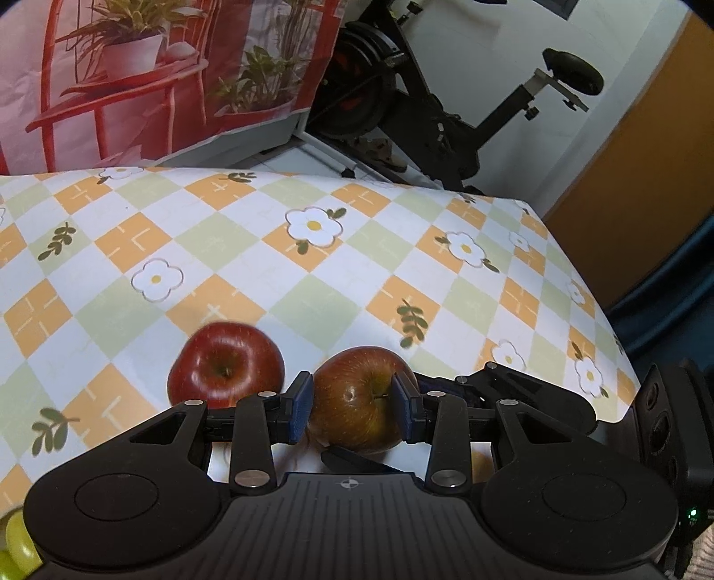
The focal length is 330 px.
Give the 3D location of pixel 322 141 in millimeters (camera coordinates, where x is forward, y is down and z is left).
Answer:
(1201, -627, 111)

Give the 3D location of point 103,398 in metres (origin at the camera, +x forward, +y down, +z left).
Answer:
(0.168, 0.063, 0.162)

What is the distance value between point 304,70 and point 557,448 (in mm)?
1166

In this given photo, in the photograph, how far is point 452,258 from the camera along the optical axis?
355 mm

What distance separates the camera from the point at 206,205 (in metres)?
0.290

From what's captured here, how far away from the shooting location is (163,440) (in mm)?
77

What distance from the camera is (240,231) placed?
0.936 ft

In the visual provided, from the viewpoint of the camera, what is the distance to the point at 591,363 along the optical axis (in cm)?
33.4

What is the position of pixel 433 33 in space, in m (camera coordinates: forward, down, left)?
(0.984, -1.073, -0.331)

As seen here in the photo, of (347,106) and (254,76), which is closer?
(254,76)

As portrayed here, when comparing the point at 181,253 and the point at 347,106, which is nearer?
the point at 181,253

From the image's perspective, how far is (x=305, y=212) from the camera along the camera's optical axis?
32.4 cm

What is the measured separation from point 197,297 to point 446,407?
204mm

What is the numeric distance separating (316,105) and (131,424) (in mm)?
1315

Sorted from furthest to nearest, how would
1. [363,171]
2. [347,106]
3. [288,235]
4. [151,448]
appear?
1. [363,171]
2. [347,106]
3. [288,235]
4. [151,448]

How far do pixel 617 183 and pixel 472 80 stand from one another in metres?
0.770

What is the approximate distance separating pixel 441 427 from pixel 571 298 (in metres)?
0.426

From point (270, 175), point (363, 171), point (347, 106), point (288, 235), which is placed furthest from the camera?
point (363, 171)

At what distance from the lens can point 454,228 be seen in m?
0.393

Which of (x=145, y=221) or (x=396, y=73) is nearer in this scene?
(x=145, y=221)

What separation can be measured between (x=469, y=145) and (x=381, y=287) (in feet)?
3.023

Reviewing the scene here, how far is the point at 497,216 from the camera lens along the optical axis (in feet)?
1.494

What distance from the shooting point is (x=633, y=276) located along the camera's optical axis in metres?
0.638
